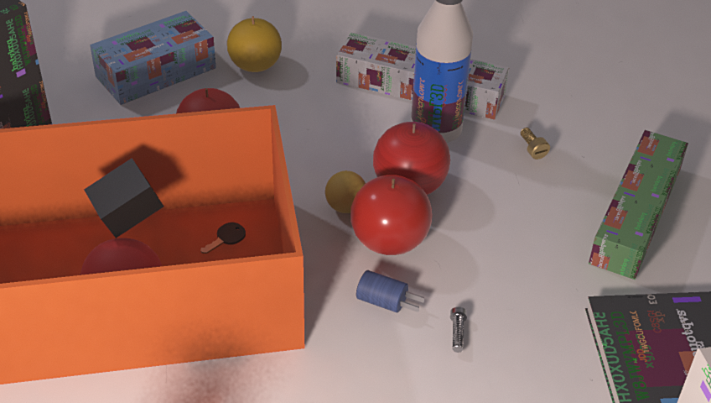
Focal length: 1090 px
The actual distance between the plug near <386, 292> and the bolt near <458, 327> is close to 7.3 centimetres.
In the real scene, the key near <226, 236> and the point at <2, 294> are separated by 25.7 centimetres, point to point.
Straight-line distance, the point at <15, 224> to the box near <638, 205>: 61.3 centimetres.
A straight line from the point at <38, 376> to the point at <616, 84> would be 72.4 centimetres long.
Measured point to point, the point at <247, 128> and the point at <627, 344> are 40.4 centimetres apart.
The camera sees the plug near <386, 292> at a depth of 99.6 centimetres.
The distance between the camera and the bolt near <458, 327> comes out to 98.3 centimetres.
